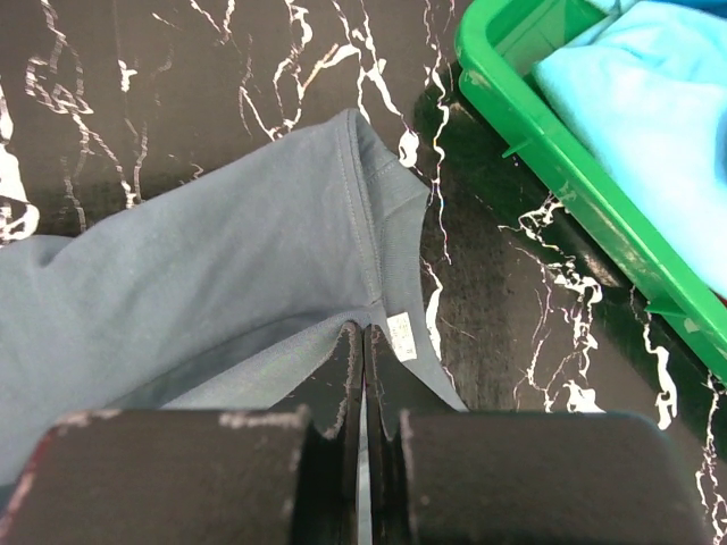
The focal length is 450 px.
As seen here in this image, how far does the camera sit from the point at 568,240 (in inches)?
10.44

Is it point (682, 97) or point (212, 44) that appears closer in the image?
point (682, 97)

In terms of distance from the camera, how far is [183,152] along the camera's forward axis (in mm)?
245

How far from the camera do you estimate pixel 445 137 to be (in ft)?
0.840

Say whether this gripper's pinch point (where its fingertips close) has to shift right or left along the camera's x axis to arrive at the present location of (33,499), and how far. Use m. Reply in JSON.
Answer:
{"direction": "left", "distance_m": 0.021}

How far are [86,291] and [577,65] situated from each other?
0.905ft

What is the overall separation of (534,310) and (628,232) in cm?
7.7

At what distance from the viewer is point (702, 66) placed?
21.3 centimetres

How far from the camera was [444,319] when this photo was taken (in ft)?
0.859

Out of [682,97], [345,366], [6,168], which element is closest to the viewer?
[345,366]

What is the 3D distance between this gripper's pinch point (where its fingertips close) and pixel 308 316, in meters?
0.106

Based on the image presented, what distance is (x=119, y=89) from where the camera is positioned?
240 mm

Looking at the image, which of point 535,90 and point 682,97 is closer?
point 682,97

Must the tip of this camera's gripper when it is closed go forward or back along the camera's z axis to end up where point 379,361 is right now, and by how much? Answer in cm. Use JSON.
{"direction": "back", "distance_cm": 4.1}

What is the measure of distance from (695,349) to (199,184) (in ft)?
1.001

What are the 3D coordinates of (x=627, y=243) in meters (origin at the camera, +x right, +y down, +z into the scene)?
(0.125, -0.016, 0.213)

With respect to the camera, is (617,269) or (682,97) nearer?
(682,97)

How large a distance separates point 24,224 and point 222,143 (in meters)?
0.116

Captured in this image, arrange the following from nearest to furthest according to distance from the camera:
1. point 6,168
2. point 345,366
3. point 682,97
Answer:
point 345,366 < point 682,97 < point 6,168

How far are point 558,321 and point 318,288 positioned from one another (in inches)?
5.72

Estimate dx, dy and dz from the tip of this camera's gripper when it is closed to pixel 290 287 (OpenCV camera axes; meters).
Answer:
(-0.041, -0.014, 0.094)

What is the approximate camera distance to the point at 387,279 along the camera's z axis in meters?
0.253

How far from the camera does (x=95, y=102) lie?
23.9cm

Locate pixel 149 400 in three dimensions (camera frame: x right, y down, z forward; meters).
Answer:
(-0.121, 0.068, 0.245)

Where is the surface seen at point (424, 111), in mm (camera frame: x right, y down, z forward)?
(32, -95, 254)

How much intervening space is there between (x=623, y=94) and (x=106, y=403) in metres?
0.311

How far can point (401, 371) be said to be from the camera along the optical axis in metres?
0.102
